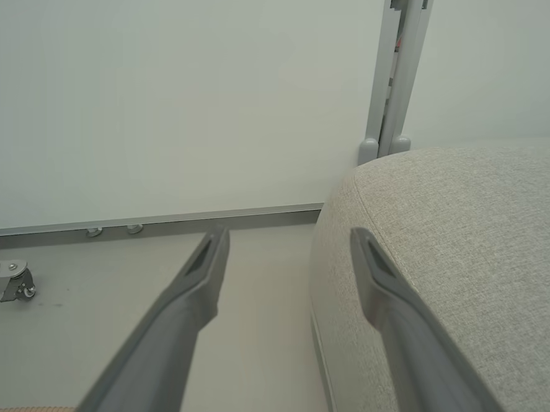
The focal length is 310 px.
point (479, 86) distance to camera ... 58 centimeters.
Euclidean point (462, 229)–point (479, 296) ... 6 centimeters.
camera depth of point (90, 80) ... 51 centimeters.
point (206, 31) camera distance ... 49 centimeters.
